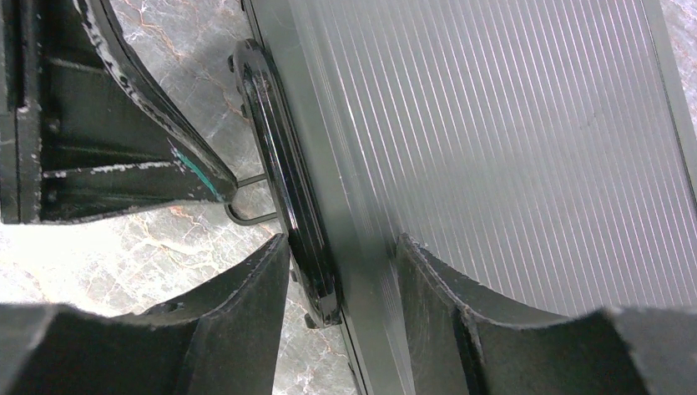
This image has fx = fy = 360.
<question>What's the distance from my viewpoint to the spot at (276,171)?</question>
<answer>0.147m</answer>
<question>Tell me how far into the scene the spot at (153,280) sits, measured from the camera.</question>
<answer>0.223m</answer>
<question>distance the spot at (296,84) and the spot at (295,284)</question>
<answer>0.140m</answer>
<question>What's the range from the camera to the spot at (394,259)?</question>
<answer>0.152m</answer>
